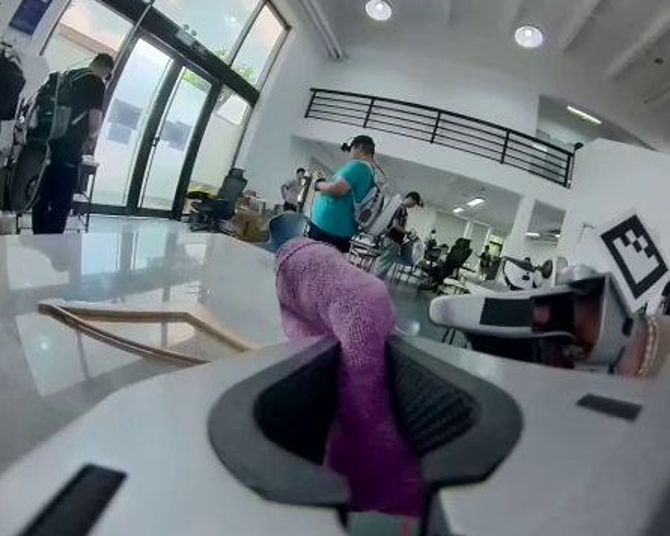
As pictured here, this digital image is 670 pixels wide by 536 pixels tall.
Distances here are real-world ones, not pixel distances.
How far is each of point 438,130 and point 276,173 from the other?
383.9 cm

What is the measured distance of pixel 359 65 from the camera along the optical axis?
4243 millimetres

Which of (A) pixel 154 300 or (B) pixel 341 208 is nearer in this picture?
(A) pixel 154 300

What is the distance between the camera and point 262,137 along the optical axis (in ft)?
13.62

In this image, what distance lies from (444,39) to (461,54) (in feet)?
1.96

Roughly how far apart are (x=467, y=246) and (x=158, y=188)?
5061 mm

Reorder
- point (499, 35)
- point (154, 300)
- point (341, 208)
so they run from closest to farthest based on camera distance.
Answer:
point (154, 300), point (341, 208), point (499, 35)

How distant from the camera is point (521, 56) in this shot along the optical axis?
2.84 meters

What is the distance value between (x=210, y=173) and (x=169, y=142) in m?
1.03

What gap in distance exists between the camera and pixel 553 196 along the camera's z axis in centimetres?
333.1

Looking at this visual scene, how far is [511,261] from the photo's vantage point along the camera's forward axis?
124.93 inches

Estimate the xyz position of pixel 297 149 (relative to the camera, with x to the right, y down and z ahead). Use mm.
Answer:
(-1021, -2988, 5309)

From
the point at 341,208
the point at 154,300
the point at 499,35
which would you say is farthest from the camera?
the point at 499,35

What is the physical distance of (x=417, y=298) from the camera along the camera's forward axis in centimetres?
364.4

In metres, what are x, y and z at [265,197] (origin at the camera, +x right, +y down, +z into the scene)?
(-1.610, -1.561, 4.975)

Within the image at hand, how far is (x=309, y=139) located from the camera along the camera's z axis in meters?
4.80

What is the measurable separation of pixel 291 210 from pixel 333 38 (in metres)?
4.23

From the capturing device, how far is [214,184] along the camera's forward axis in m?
3.98

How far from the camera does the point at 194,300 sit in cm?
44.7

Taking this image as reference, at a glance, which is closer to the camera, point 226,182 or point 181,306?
point 181,306

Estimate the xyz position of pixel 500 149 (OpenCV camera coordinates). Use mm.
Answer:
(3495, -2389, 3635)

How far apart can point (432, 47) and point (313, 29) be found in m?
2.94
